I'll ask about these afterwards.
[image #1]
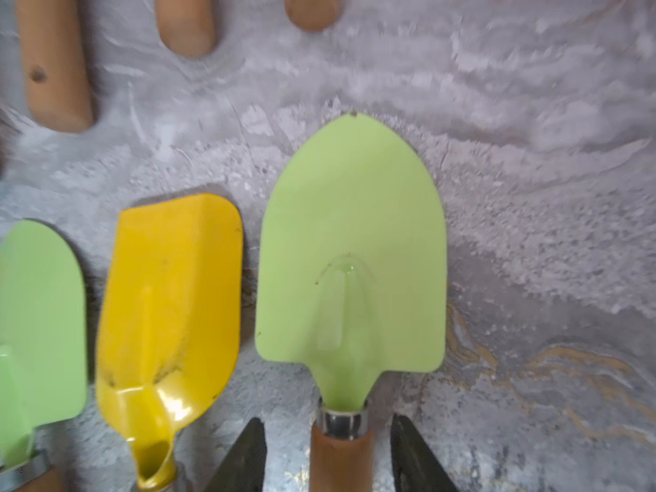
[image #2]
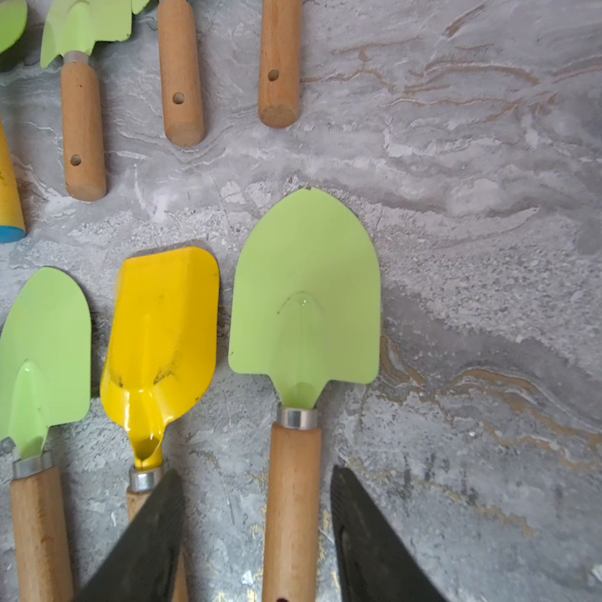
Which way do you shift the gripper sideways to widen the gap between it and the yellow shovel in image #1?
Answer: Right
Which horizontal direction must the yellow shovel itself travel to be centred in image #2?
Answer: Right
